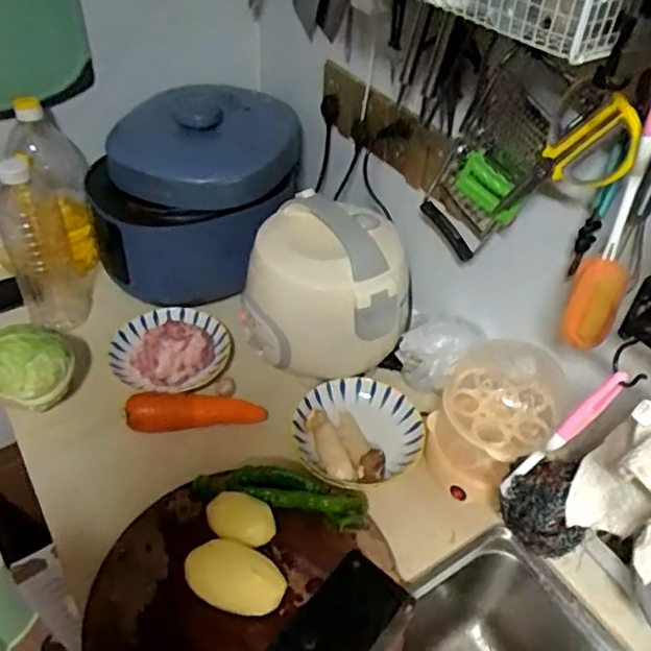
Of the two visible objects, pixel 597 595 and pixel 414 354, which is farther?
pixel 414 354

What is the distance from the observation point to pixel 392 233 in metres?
0.852

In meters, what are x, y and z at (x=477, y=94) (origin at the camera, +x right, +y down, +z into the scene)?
(0.172, -0.261, 0.700)

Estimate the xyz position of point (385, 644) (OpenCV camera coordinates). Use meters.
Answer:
(0.060, 0.316, 0.615)

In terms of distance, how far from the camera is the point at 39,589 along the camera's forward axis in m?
1.141

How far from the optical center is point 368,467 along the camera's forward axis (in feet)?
2.458

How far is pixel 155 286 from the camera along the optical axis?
99.2 centimetres

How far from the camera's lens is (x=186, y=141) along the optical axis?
3.008 feet

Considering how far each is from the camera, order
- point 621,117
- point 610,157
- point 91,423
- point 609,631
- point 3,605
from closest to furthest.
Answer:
point 621,117, point 610,157, point 609,631, point 91,423, point 3,605

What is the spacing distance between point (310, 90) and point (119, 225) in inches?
15.37

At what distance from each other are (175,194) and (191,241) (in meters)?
0.070

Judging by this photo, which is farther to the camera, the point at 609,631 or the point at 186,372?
the point at 186,372

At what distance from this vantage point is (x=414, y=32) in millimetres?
731

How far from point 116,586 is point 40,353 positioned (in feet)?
1.050

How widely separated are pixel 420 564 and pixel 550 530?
209 mm

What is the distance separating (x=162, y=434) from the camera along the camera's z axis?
2.802ft

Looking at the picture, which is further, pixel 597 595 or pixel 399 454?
pixel 399 454

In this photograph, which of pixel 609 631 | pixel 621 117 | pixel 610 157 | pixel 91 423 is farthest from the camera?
pixel 91 423

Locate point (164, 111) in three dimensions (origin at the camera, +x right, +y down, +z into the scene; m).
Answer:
(-0.249, -0.332, 0.959)

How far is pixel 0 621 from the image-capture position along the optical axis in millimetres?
1343

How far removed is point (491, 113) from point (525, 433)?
37.5 cm

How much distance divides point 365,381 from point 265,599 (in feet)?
1.114

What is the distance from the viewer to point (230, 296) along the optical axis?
101.3 centimetres
